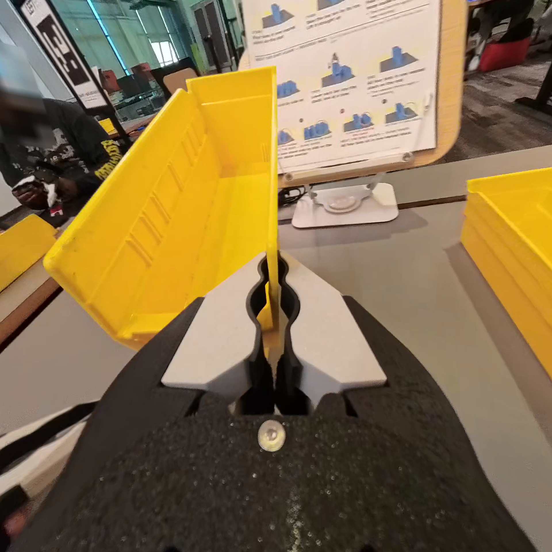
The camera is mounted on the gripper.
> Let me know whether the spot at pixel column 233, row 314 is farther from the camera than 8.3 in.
no
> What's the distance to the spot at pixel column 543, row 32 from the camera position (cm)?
312.3 cm
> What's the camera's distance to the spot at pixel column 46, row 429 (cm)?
19.8 cm
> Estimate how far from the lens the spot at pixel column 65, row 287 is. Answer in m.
0.113 m
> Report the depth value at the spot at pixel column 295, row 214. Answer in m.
0.570 m
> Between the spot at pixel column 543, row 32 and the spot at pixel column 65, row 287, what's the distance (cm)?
580.2 cm
